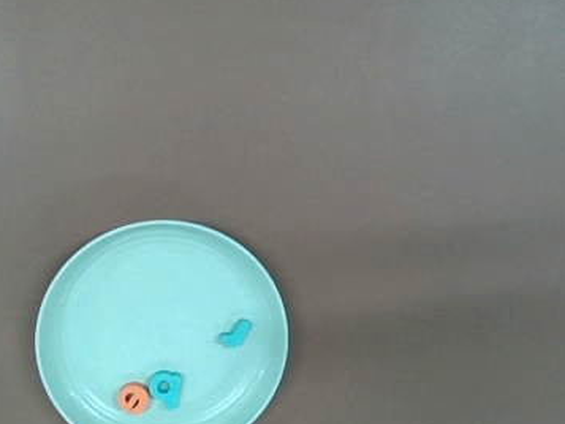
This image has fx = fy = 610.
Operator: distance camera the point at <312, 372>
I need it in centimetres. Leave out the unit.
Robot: 52.6
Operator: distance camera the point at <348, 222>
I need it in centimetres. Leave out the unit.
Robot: 51.5
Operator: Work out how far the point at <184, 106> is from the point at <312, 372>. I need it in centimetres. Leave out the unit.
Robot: 24.7
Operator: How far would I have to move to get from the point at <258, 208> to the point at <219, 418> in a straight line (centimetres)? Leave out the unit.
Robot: 18.0
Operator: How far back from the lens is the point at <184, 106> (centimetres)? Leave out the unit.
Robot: 47.8
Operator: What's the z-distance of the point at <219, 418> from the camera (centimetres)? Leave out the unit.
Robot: 50.5
